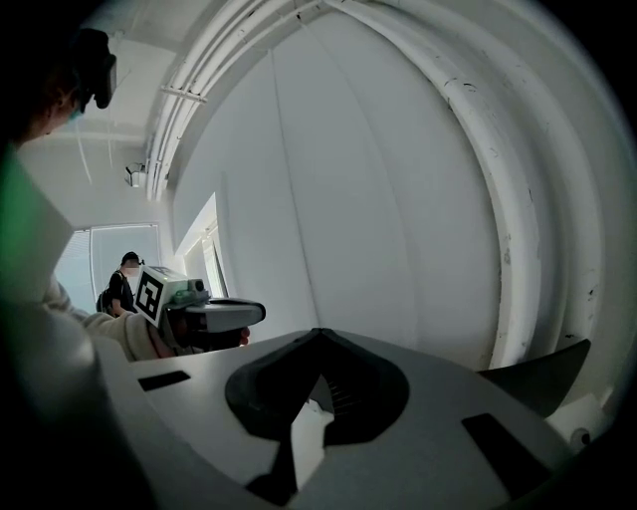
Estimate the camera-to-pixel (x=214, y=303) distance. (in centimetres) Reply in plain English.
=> About 20.1 centimeters.
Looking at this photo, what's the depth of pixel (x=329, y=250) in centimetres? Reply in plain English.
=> Pixel (x=329, y=250) sits about 43.8 centimeters away.
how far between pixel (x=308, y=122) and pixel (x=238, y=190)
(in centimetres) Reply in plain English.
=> Just about 45.4 centimeters.
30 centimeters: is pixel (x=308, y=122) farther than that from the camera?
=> Yes.
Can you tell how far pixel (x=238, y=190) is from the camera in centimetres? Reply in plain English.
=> Looks like 65.8 centimeters.
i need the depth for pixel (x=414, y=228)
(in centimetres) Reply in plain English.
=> I'd estimate 31.5 centimeters.
